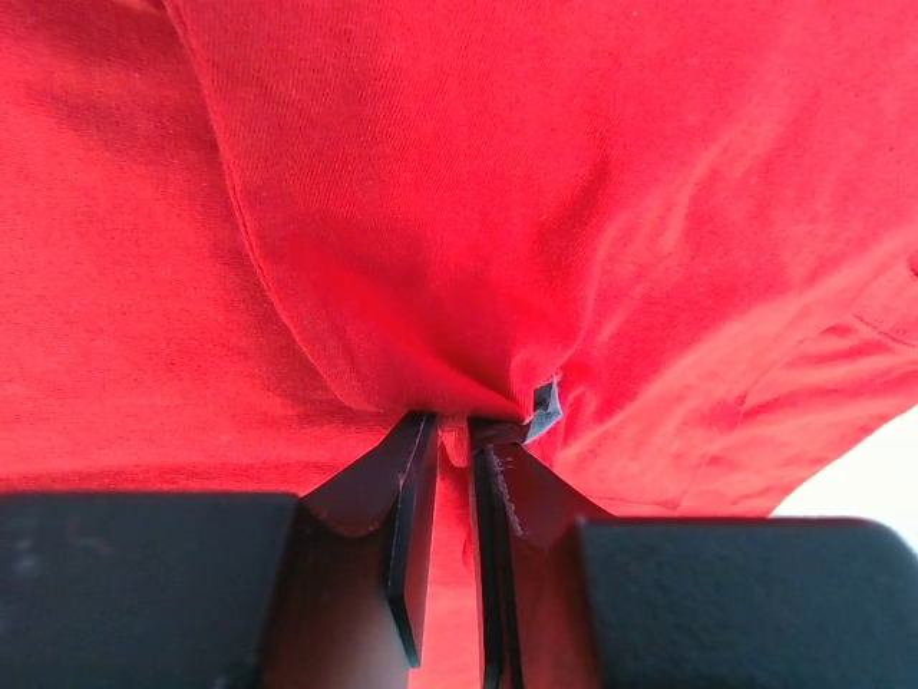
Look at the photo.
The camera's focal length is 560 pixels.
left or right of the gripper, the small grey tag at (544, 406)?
right
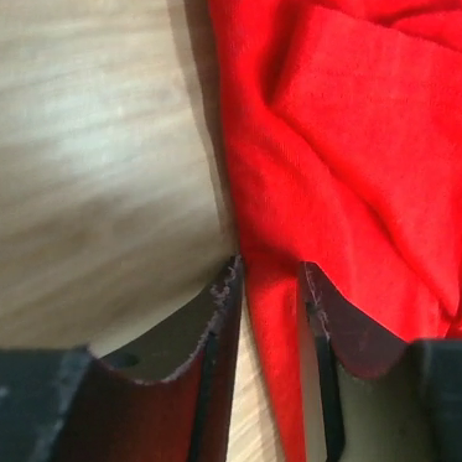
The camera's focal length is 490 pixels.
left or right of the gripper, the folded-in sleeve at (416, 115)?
right
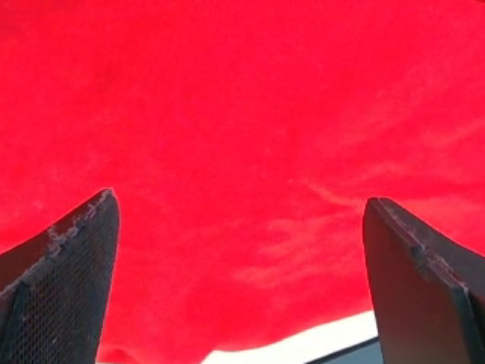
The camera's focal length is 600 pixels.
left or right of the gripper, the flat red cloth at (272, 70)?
right
